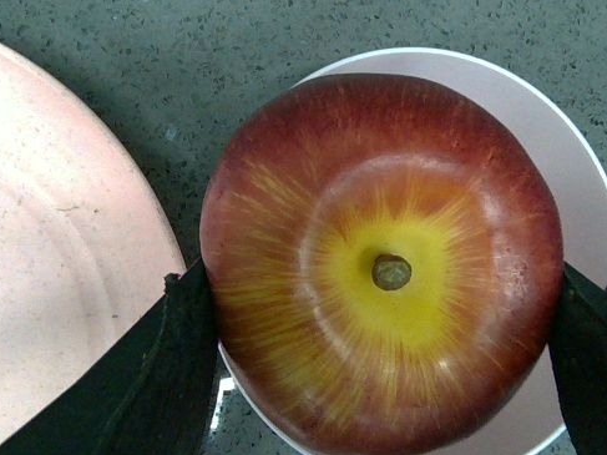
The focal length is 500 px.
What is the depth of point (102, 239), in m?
0.15
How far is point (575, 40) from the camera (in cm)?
20.2
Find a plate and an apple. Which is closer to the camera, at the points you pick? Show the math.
Plate: pixel (54, 249), depth ≈ 15.5 cm
Apple: pixel (382, 239), depth ≈ 8.5 cm
Comparison: 8.5 < 15.5
Closer to the camera: apple
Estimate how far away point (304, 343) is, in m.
0.08
